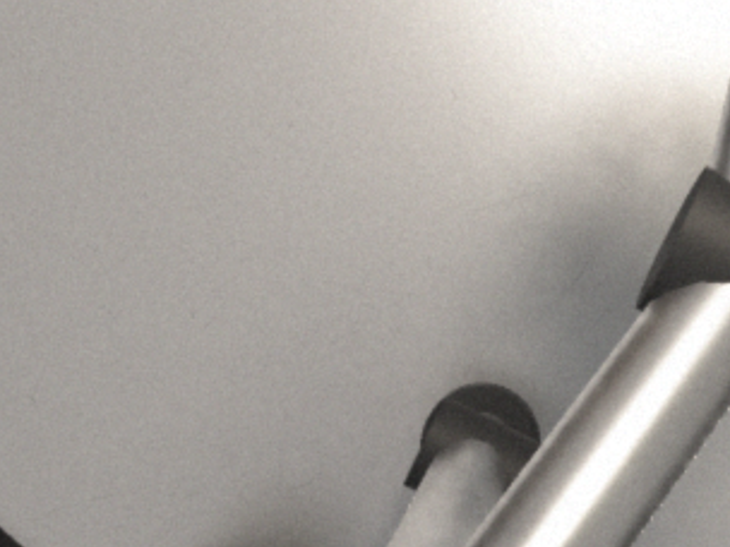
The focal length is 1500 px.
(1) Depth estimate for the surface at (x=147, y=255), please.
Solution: Roughly 97.5 centimetres from the viewpoint.
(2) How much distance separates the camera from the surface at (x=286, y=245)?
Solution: 96.3 centimetres or so.
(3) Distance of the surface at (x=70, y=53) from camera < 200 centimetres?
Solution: yes
